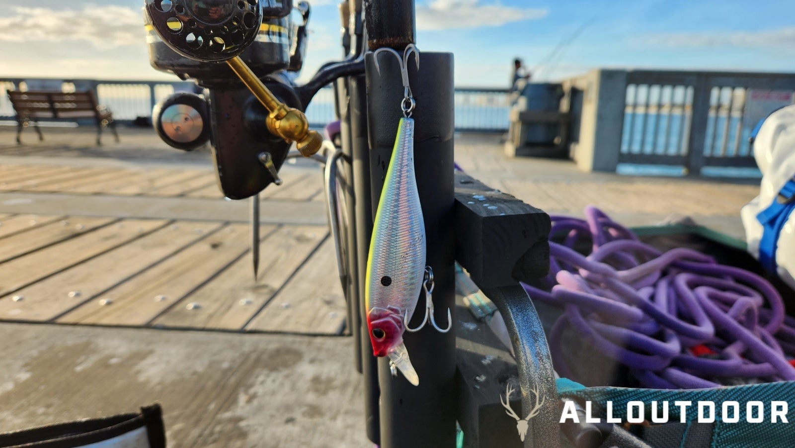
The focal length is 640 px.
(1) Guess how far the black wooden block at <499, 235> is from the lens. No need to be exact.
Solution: 27 centimeters
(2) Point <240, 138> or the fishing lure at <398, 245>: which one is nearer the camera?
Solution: The fishing lure at <398, 245>
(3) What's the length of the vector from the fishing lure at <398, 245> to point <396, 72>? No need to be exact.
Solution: 8 centimeters
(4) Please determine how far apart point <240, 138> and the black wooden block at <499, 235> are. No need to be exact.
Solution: 16 centimeters
